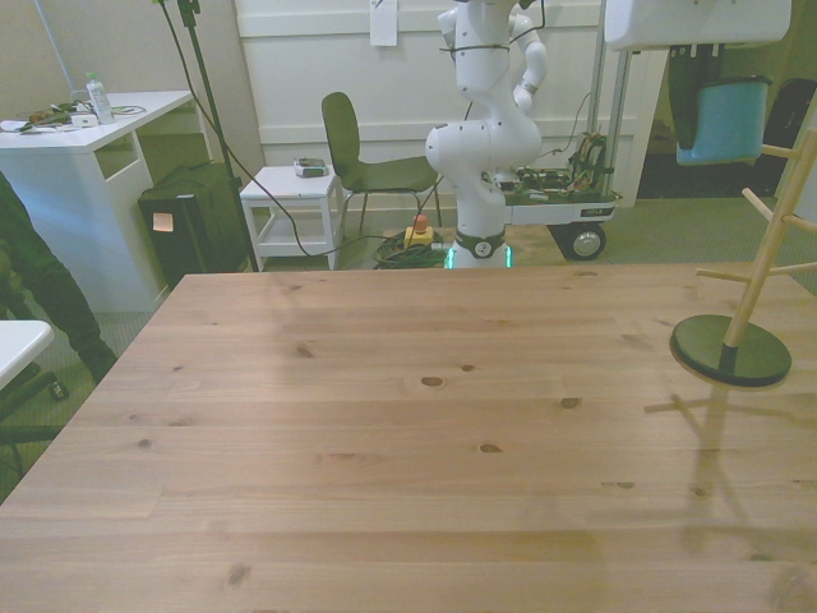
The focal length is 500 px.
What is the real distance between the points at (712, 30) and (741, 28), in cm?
3.4
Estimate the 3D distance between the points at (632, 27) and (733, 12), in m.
0.12
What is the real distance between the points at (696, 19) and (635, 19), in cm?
7.0
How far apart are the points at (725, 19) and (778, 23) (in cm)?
6.6
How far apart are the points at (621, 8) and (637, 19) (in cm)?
1.9
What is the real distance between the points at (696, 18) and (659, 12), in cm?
4.3
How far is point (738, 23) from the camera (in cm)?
50.1
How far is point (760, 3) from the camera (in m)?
0.50
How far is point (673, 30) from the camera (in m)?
0.48
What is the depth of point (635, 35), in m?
0.48
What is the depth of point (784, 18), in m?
0.51
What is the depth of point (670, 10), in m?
0.48
